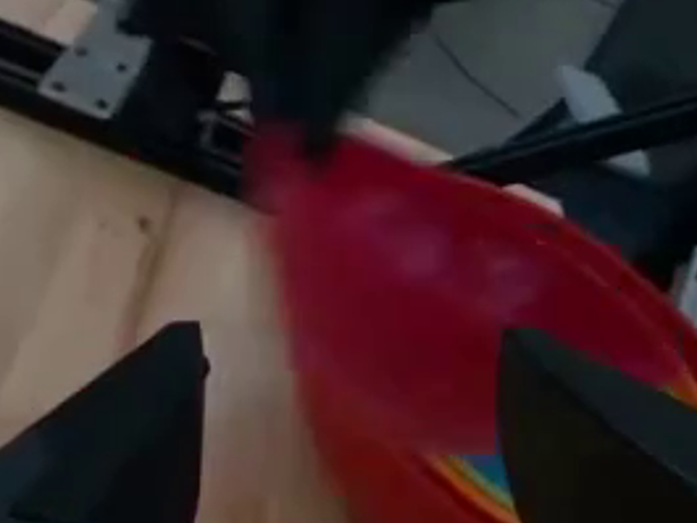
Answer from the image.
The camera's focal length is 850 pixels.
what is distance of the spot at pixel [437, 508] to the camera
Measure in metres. about 0.337 m
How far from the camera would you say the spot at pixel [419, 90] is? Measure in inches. about 114.7 in
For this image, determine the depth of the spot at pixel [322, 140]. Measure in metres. about 0.226 m
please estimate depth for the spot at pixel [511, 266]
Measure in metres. about 0.511 m
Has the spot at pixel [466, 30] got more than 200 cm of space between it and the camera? yes
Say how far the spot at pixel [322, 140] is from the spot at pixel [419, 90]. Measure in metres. about 2.754 m
